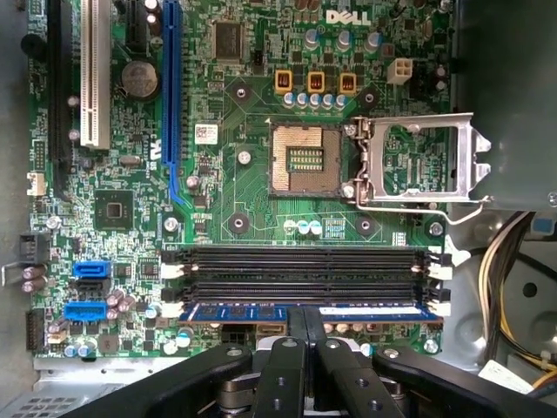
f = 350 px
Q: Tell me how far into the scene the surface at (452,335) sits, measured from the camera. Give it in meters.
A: 0.223
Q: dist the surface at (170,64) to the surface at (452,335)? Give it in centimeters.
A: 24.0
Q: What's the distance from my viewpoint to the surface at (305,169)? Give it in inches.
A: 7.9
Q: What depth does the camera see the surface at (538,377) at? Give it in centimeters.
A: 19.1
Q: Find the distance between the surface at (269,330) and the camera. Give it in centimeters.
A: 18.9
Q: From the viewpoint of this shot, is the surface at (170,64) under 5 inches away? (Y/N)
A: N
